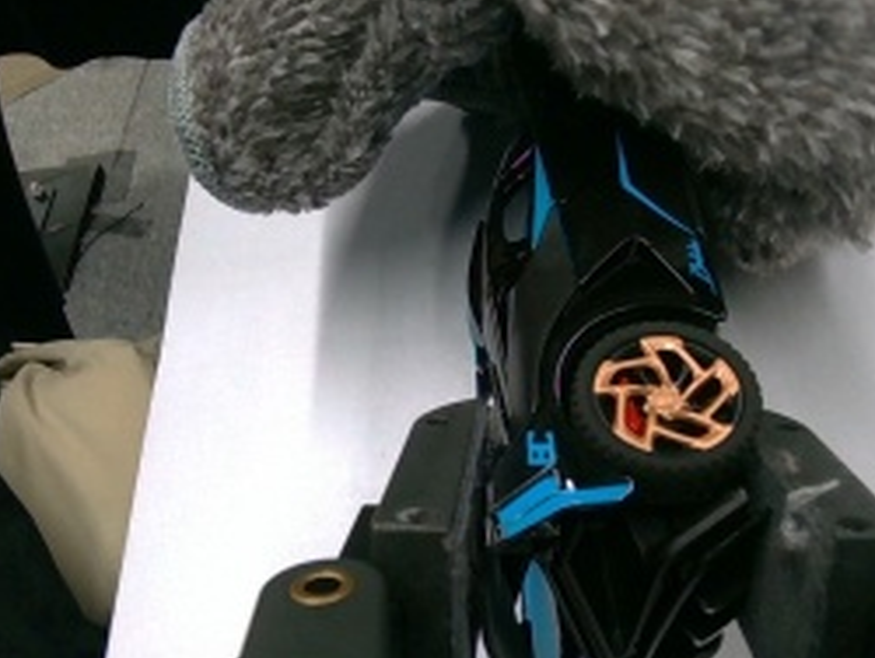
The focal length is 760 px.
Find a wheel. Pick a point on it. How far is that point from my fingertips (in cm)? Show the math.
Where the fingertips would meet: pixel (587, 450), depth ≈ 11.2 cm
Wheel: pixel (666, 390), depth ≈ 7.8 cm
Forward = object depth - fingertip depth = 7.8 - 11.2 = -3.4 cm
Right of the fingertips ≈ 0.5 cm
Down from the fingertips ≈ -0.8 cm
Distance = sqrt(forward^2 + right^2 + down^2) = sqrt((-3.4)^2 + 0.5^2 + (-0.8)^2) = 3.5 cm
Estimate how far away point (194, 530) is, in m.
0.153
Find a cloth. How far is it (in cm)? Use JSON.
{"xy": [78, 383], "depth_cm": 29.5}
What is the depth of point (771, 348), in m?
0.175
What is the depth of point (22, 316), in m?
0.437
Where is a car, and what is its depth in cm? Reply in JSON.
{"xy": [617, 393], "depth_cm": 7.7}
